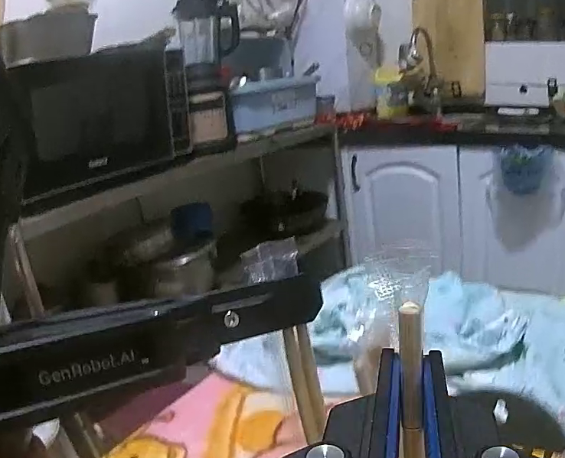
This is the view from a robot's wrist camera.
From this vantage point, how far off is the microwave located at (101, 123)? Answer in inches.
36.1
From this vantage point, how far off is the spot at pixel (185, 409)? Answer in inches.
22.4
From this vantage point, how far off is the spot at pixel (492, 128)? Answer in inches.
54.6
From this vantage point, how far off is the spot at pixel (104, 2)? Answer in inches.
48.8
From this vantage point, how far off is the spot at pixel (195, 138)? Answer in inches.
46.4
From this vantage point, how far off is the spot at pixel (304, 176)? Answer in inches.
69.8
